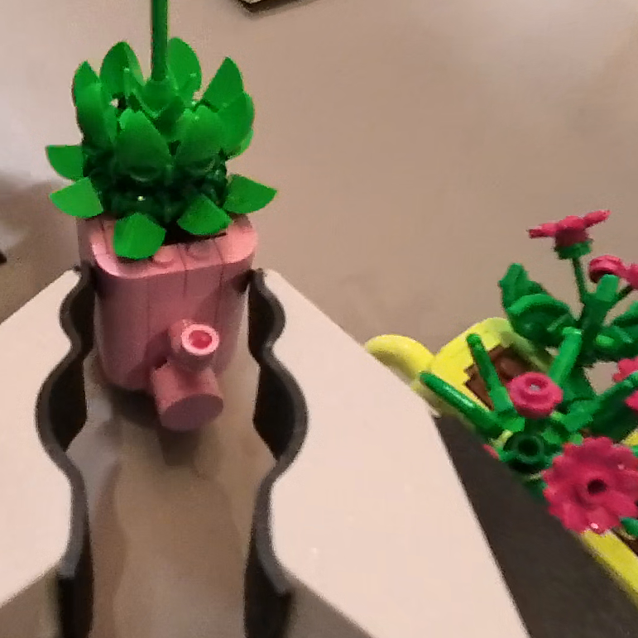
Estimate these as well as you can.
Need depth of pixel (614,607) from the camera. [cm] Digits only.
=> 7.5
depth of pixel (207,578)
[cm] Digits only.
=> 15.8
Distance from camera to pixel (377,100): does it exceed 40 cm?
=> Nope.
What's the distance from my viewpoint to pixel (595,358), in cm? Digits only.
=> 15.2
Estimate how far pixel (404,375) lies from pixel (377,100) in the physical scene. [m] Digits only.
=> 0.129
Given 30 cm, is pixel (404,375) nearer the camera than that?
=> Yep.
